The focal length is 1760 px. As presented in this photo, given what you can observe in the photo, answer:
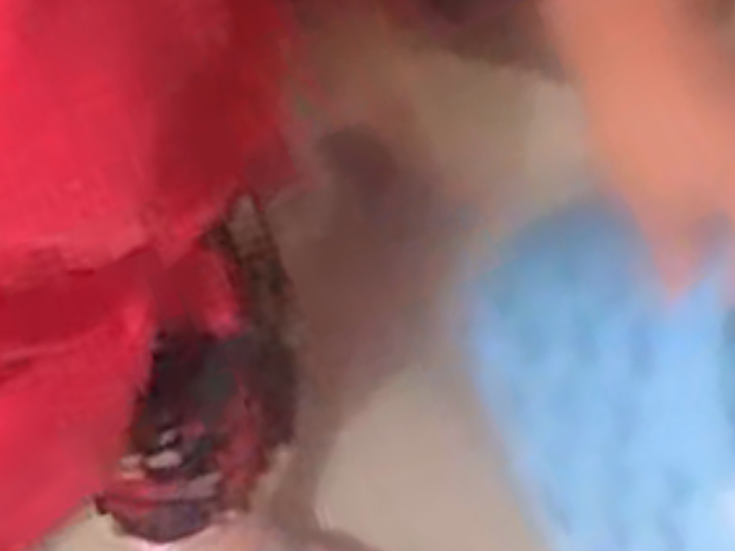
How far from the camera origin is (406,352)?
1326mm

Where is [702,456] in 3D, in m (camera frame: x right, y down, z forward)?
(0.134, 0.072, 0.697)

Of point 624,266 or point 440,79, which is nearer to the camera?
point 624,266

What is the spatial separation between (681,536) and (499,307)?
126 millimetres

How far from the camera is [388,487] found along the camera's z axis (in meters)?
1.301

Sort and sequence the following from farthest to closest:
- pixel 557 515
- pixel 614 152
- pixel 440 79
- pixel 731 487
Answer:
pixel 440 79, pixel 557 515, pixel 731 487, pixel 614 152

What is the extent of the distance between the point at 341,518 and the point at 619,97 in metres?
0.729

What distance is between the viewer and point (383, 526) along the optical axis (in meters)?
1.291

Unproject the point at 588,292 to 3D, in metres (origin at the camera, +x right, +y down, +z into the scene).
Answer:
(0.092, 0.007, 0.727)

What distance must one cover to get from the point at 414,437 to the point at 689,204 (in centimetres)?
72.6

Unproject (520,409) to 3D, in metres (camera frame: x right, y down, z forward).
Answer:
(0.066, 0.057, 0.752)

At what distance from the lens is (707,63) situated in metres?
0.581

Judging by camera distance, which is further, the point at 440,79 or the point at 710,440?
the point at 440,79

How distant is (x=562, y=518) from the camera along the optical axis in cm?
76.0

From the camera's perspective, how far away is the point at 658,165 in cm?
60.2

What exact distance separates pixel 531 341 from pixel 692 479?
0.094 m

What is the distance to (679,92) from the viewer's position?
1.920ft

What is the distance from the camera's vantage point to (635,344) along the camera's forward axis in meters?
0.712

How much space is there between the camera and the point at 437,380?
1330 mm

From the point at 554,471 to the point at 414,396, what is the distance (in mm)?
579

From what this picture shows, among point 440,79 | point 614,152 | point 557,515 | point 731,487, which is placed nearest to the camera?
point 614,152

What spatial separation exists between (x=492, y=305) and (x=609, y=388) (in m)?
0.069
